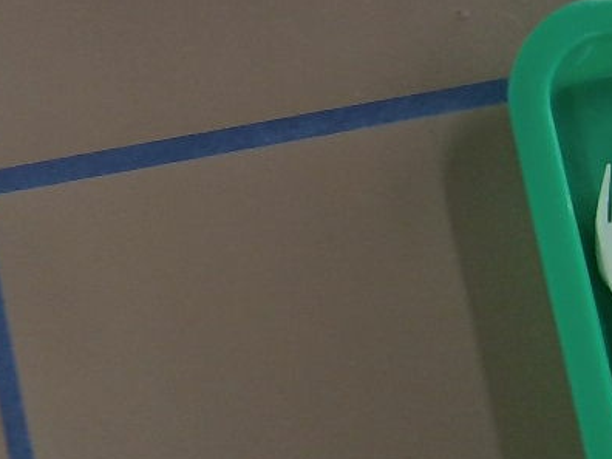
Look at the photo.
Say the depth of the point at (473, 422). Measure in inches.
About 11.4 in.
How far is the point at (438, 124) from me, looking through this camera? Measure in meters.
The camera is 0.291 m from the point at (438, 124).
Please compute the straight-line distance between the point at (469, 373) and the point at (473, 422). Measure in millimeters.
About 19 mm.
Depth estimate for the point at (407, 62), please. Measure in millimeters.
290 mm.
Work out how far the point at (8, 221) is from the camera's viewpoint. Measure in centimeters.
About 28.1 cm from the camera.
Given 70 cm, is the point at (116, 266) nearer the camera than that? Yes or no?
yes
